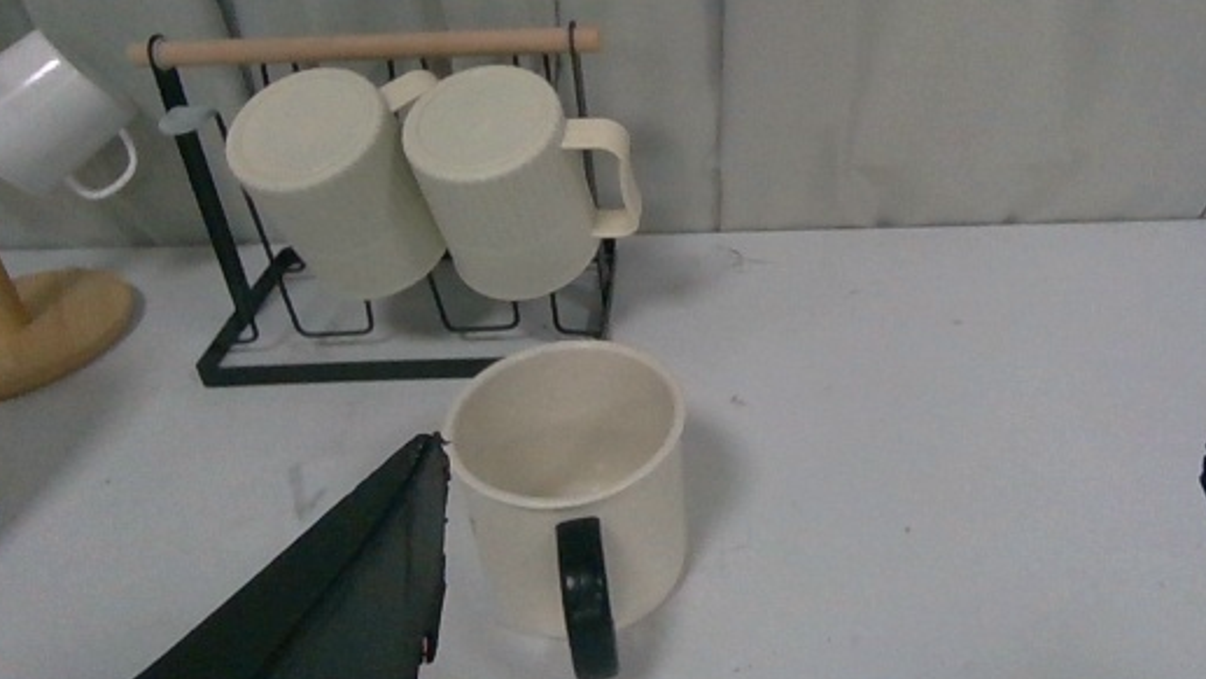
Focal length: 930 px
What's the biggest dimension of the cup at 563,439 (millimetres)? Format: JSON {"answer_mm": 118}
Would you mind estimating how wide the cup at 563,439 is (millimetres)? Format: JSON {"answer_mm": 81}
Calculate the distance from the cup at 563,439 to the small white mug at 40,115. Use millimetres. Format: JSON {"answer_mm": 325}
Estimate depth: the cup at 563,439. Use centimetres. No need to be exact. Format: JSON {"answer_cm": 43}
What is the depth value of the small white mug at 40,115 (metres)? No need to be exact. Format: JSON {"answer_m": 0.48}
